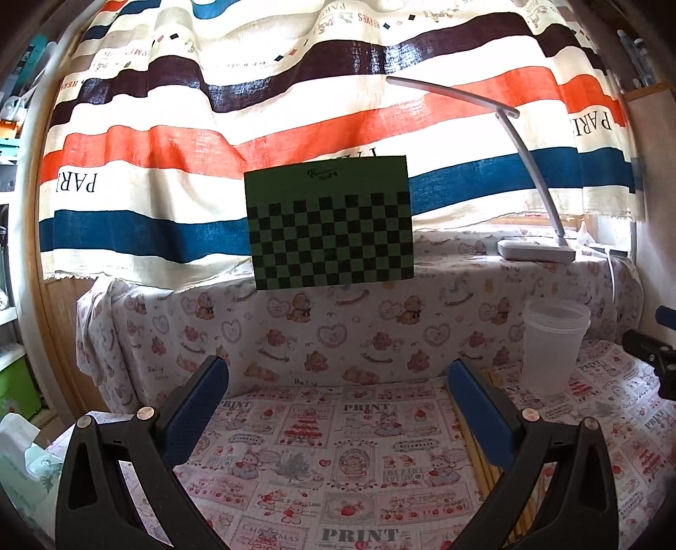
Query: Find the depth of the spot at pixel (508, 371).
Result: 294 mm
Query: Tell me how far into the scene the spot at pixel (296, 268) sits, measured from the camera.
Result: 274 mm
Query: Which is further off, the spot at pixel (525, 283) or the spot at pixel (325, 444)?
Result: The spot at pixel (525, 283)
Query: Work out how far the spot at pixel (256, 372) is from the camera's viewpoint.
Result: 326 mm
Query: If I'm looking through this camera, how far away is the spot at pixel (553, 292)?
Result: 287 mm
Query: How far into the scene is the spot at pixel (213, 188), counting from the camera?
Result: 306 mm
